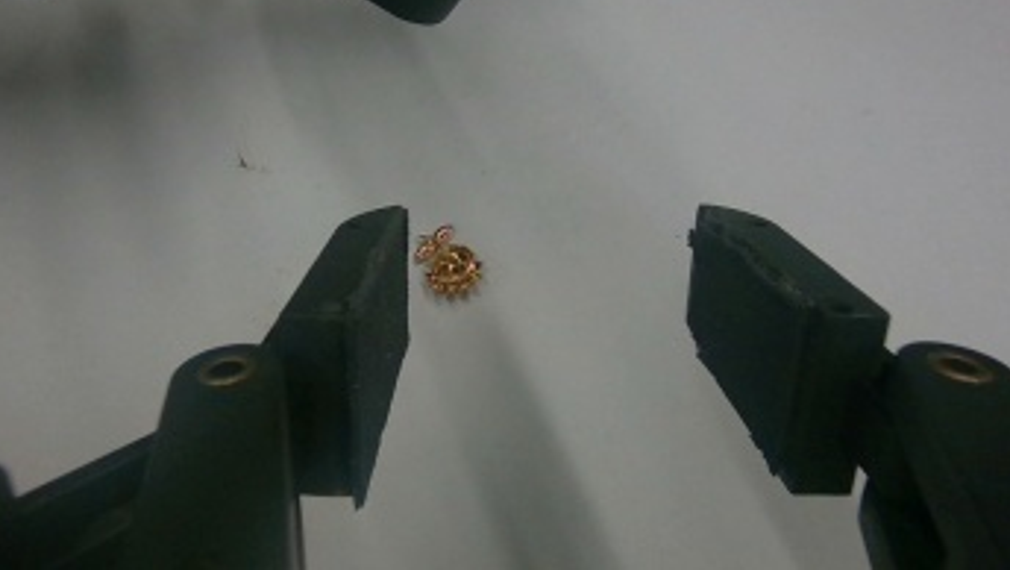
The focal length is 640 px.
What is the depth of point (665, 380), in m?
0.15
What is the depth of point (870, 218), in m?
0.18
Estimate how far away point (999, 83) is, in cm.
21.0
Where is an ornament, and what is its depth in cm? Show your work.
Pixel: (450, 265)
Edge pixels: (425, 275), (472, 252)
Apparent size = √((472 − 425)² + (275 − 252)²) = 52 px
True size ≈ 1.4 cm
Depth = focal length × true size ÷ apparent size = 640 × 1.4 ÷ 52 = 17.2 cm
